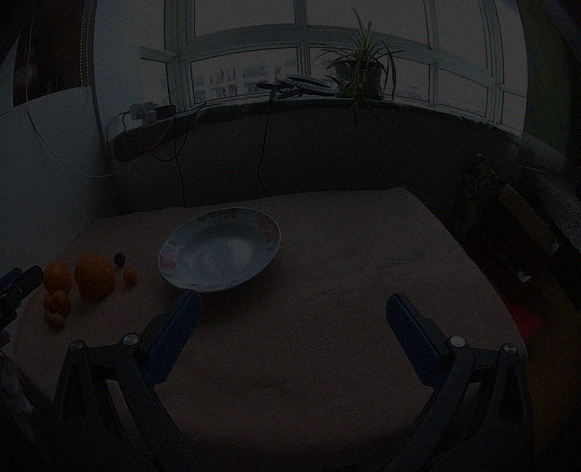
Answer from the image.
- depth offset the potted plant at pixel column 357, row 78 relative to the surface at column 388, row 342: 189 mm
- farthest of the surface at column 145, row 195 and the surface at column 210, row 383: The surface at column 145, row 195
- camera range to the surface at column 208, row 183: 563 mm
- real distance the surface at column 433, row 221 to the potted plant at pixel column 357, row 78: 328 mm
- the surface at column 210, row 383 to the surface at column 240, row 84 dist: 1394 mm
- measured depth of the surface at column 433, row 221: 354 mm
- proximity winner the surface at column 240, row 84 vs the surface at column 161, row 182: The surface at column 161, row 182
